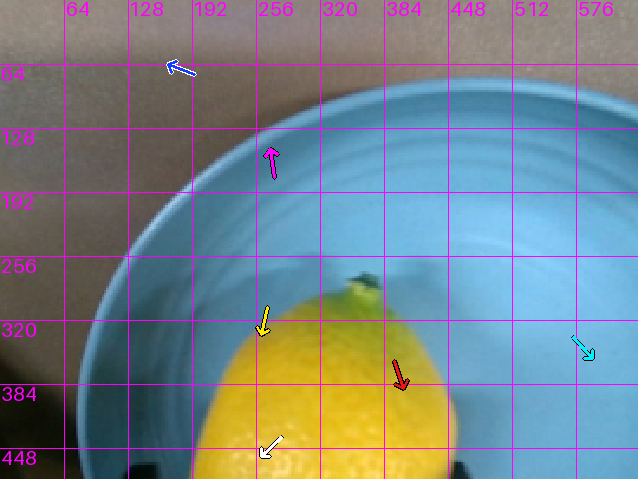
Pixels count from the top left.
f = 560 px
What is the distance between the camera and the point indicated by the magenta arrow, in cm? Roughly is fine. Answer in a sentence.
Looking through the camera, the point indicated by the magenta arrow is about 12 centimeters away.
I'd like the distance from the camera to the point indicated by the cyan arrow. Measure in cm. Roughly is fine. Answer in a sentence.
The point indicated by the cyan arrow has a depth from the camera of 14 centimeters.
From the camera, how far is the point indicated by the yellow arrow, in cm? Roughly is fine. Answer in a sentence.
Seen from the camera, the point indicated by the yellow arrow lies at a depth of 12 centimeters.
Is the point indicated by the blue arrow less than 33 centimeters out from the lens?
yes
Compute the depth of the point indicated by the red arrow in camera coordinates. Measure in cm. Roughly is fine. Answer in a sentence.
By my estimate, the point indicated by the red arrow is 11 centimeters from the camera.
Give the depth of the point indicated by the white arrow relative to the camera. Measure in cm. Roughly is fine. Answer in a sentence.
The camera is separated from the point indicated by the white arrow by 10 centimeters.
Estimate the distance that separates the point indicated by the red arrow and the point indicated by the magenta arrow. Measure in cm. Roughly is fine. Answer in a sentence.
The straight-line distance between the point indicated by the red arrow and the point indicated by the magenta arrow is 6 centimeters.
